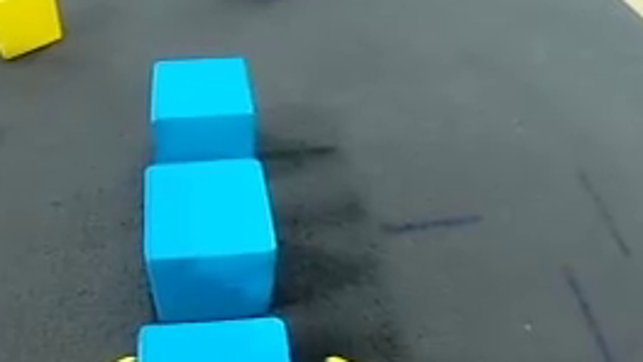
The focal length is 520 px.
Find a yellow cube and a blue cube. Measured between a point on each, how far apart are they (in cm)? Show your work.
Yellow cube: pixel (20, 1), depth ~ 20.7 cm
Blue cube: pixel (211, 245), depth ~ 11.6 cm
Difference in the image plane ~ 13.3 cm
Depth difference = 20.7 - 11.6 = 9.1 cm
Distance = sqrt(difference in the image plane**2 + depth difference**2) = sqrt(13.3**2 + 9.1**2) = 16.1 cm
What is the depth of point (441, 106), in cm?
20.1
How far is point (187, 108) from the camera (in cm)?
14.9
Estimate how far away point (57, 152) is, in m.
0.18
